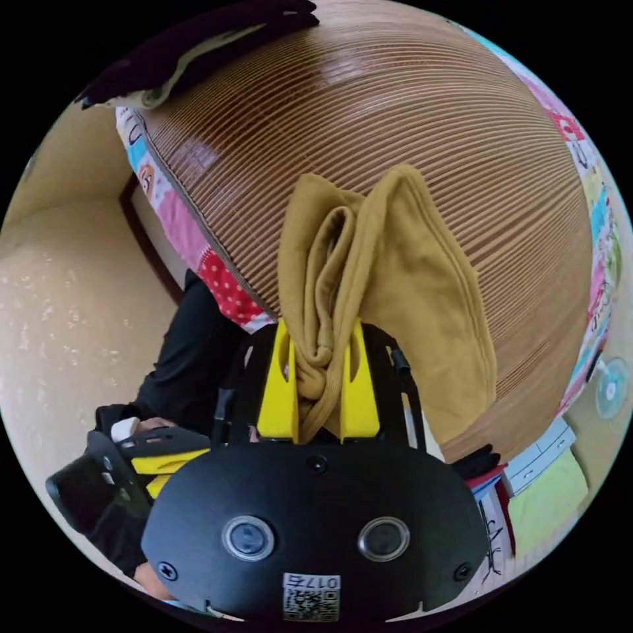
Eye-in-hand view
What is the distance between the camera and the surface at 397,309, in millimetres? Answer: 139
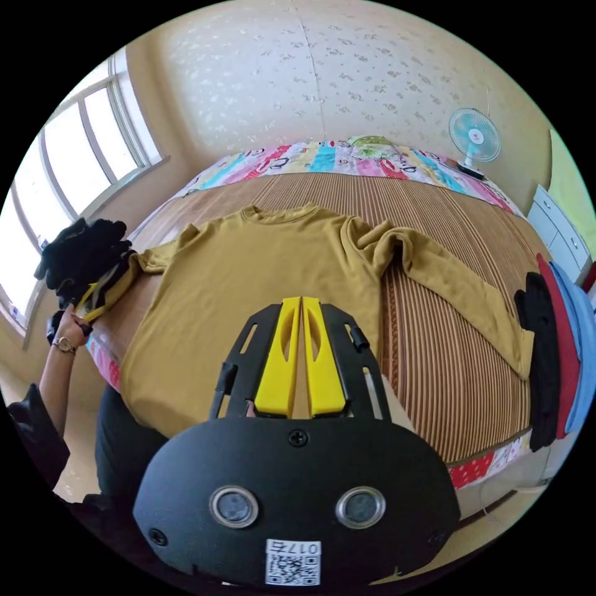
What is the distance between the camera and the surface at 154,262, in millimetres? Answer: 415
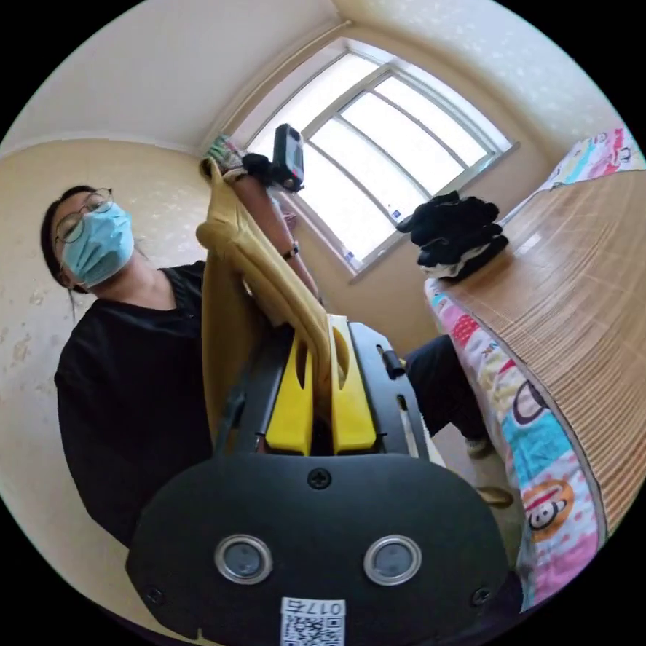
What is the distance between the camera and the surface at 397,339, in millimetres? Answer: 1847
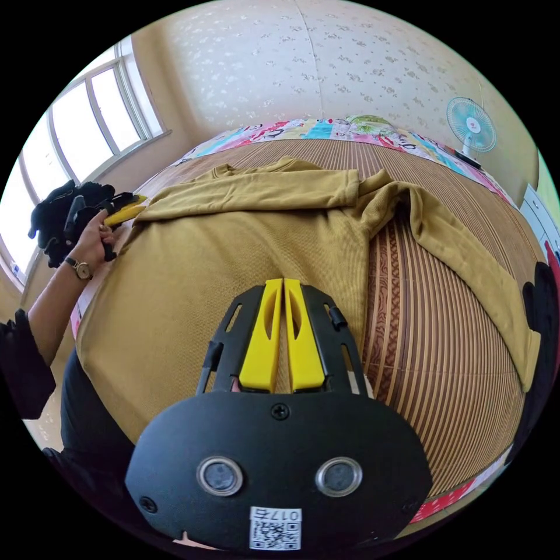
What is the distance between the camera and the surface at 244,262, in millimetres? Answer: 178
